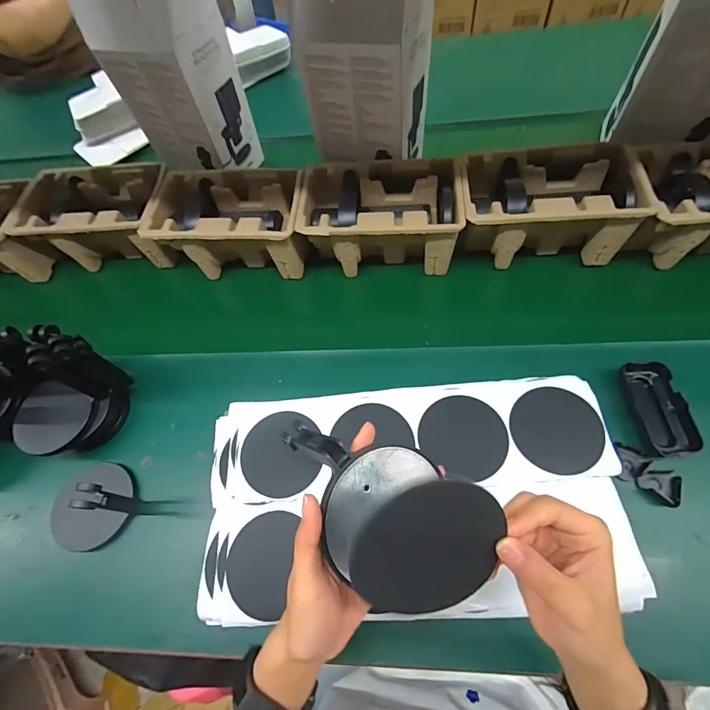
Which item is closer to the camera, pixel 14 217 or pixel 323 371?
pixel 323 371

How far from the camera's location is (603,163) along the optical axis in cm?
51.2

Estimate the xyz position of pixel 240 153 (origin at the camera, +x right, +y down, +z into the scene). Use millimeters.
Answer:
(-213, -376, 705)

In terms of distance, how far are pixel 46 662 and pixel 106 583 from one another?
710mm

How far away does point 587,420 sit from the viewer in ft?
1.340

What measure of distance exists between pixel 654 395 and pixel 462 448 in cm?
24.7

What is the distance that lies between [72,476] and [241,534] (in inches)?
9.77

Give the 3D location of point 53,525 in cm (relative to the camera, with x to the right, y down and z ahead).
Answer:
(-36.0, 20.4, 45.3)

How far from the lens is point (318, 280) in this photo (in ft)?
2.016

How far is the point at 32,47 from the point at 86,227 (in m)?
0.853

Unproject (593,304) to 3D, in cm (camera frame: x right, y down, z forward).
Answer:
(37.4, -7.9, 59.4)

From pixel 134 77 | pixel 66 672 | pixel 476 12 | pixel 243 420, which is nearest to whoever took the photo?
pixel 243 420

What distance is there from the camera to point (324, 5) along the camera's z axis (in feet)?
1.751

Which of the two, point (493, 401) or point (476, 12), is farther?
point (476, 12)

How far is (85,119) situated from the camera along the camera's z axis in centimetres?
81.2

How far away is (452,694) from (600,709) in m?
0.198

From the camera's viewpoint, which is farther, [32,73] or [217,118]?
[32,73]

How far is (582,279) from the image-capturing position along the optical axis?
57.9cm

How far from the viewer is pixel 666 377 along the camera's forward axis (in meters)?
0.445

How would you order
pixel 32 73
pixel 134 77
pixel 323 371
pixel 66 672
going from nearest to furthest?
pixel 323 371 < pixel 134 77 < pixel 66 672 < pixel 32 73

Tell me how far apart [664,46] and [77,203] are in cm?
90.4

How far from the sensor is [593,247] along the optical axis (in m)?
0.534

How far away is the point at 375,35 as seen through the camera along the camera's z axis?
54.0cm
